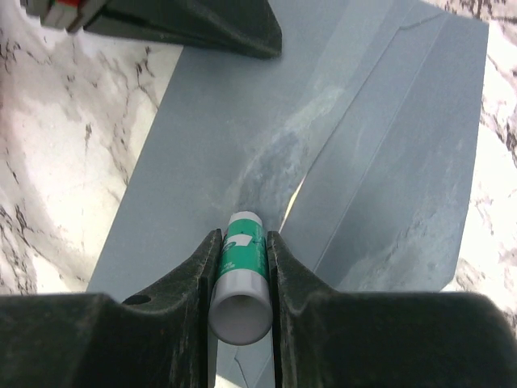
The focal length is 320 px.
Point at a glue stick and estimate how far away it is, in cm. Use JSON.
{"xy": [240, 271], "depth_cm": 10.7}
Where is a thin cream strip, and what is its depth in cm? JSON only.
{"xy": [294, 196], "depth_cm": 16.2}
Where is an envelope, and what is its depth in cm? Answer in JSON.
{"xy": [380, 162], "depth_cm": 15.6}
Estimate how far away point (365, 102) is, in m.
0.153
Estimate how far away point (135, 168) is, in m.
0.171
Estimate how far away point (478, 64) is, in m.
0.147
